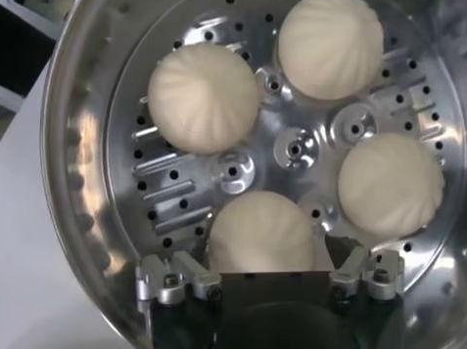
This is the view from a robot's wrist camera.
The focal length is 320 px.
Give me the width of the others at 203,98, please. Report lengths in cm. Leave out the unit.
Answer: 7.1
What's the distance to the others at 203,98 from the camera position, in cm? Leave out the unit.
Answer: 19.5
